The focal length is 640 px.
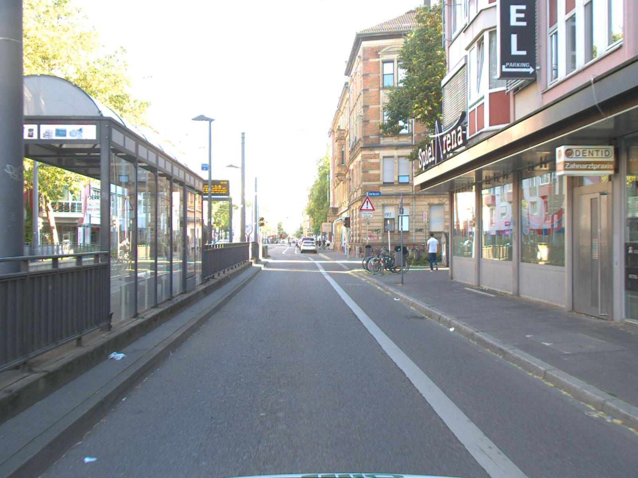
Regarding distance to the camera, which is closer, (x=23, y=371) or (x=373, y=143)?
(x=23, y=371)

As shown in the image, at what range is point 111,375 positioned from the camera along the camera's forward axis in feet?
21.7

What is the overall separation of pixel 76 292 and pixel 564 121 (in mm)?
7741

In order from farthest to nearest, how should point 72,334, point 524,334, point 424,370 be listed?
point 524,334
point 424,370
point 72,334

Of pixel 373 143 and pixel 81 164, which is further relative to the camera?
pixel 373 143

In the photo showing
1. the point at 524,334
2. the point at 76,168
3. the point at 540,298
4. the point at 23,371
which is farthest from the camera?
the point at 540,298

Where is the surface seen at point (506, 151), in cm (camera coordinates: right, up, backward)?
(398, 176, -1365)

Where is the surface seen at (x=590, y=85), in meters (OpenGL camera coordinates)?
(3.91, 2.11, -9.26)

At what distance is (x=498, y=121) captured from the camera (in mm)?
16375

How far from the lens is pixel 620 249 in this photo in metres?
10.8

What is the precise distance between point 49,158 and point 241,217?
22.3m

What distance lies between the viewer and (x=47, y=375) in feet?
18.2

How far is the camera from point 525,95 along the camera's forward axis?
1508 centimetres

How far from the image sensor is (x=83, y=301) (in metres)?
6.95

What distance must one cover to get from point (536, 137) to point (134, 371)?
8.41 meters

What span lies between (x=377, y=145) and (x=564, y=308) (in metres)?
39.0

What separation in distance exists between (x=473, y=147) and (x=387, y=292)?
238 inches

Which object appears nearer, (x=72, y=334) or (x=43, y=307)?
(x=43, y=307)

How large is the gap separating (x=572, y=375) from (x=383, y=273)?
64.3ft

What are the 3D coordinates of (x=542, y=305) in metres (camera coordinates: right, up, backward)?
(4.79, -1.35, -13.79)

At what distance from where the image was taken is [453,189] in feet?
73.1

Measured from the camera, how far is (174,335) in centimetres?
950

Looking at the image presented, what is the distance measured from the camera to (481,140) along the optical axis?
16747mm
